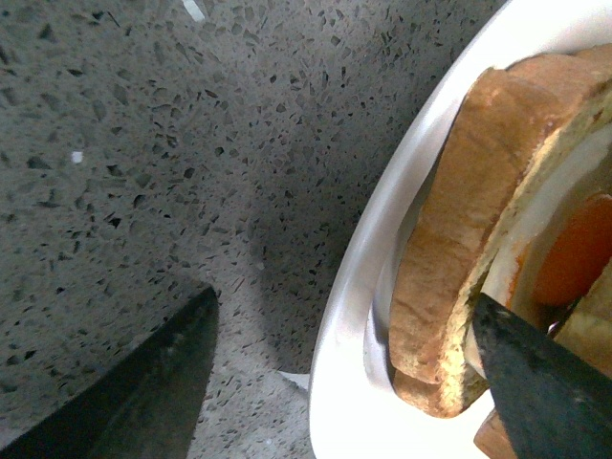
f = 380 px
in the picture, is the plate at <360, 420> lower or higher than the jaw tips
In the picture, the plate at <360, 420> appears lower than the jaw tips.
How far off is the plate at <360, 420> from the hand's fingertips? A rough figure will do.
4 centimetres from the fingertips.
